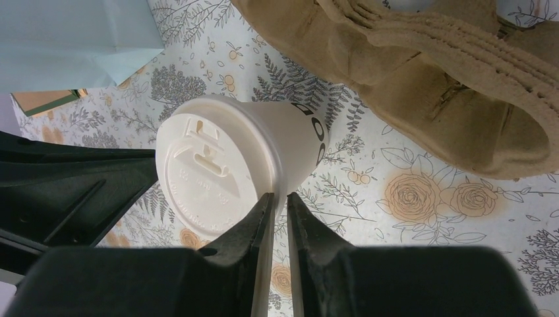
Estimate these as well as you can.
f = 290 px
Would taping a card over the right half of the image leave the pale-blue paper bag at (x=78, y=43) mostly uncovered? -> yes
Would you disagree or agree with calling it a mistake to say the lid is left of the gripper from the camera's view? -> disagree
